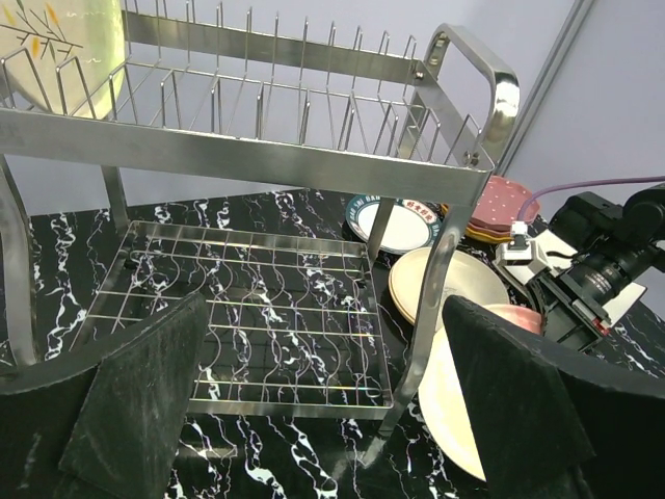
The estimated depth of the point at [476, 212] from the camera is 845 mm.
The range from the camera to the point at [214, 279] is 652 mm.
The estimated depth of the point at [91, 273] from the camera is 618 mm.
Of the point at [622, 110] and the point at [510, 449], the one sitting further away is the point at [622, 110].
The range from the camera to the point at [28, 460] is 61 mm.
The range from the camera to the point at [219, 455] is 460 mm.
